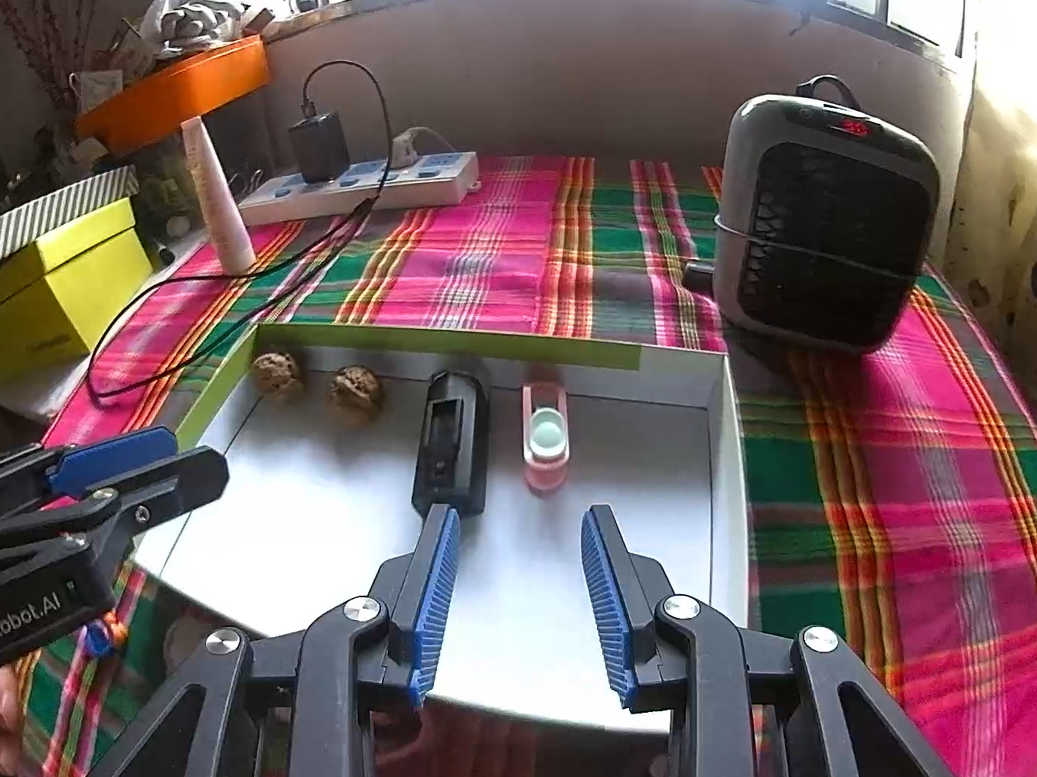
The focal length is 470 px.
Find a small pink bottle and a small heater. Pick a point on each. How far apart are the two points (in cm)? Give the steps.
Small pink bottle: pixel (546, 427), depth ≈ 18.1 cm
Small heater: pixel (826, 199), depth ≈ 16.7 cm
Gap in the image plane ≈ 16.6 cm
Depth gap = 18.1 - 16.7 = 1.4 cm
Distance = sqrt(gap in the image plane^2 + depth gap^2) = sqrt(16.6^2 + 1.4^2) = 16.7 cm
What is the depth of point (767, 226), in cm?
19.0
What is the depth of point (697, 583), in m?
0.155
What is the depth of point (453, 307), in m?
0.278
